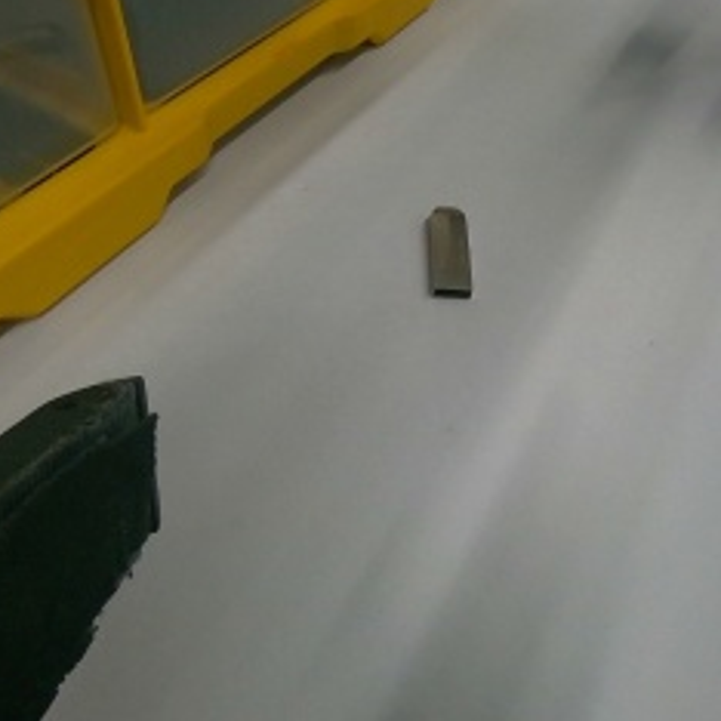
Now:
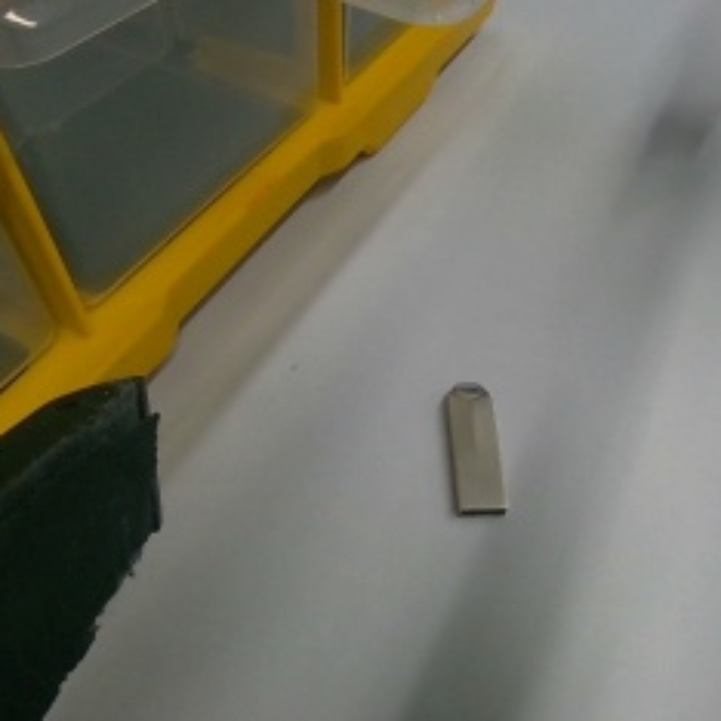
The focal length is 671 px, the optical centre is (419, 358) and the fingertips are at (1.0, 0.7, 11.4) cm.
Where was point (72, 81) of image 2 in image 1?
out of view
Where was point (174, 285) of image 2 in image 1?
[213, 103]
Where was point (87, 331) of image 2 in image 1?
[143, 127]
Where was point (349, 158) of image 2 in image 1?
[358, 41]
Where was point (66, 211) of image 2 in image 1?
[138, 16]
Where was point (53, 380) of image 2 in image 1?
[112, 161]
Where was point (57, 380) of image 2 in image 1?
[114, 161]
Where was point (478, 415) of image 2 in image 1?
[454, 230]
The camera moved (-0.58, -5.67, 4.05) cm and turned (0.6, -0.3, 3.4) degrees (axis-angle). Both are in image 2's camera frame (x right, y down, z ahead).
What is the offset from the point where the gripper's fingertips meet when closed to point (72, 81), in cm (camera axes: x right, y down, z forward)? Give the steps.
In image 1: out of view, so can't triangulate
Estimated depth: about 13.1 cm
Right of the camera = (x - centre x) * depth / focal length = (72 - 419) * 13.1 / 671 = -6.8 cm
Down from the camera = (y - centre y) * depth / focal length = (81 - 358) * 13.1 / 671 = -5.4 cm
Offset = (right, down, depth) - fingertips = (-6.8, -5.4, 13.1) - (1.0, 0.7, 11.4) = (-7.8, -6.1, 1.7) cm
Would the fingertips close on that exact spot? no
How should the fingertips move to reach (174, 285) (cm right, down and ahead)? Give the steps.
In image 1: (213, 103)
Lens distortion: small
Corrected for the turn = (213, 103) rotated by (-0.6, 0.3, -3.4) degrees = (203, 124)
Disparity in y = 124 - 285 = -161 px
Pixels from centre = 124 - 358 = -234 px
Depth = (focal length * move down - pixels from centre * move ahead) / disparity = (671 * (-5.67) - (-234) * 4.05) / (-161) = (-3804.57 - (-947.7)) / (-161) = -2856.87 / (-161) = 17.7 cm
Right of the camera = (x - centre x) * depth / focal length = (174 - 419) * 17.7 / 671 = -6.5 cm
Down from the camera = (y - centre y) * depth / focal length = (285 - 358) * 17.7 / 671 = -1.9 cm
Offset = (right, down, depth) - fingertips = (-6.5, -1.9, 17.7) - (1.0, 0.7, 11.4) = (-7.5, -2.6, 6.3) cm
Would the fingertips close on that exact spot? no
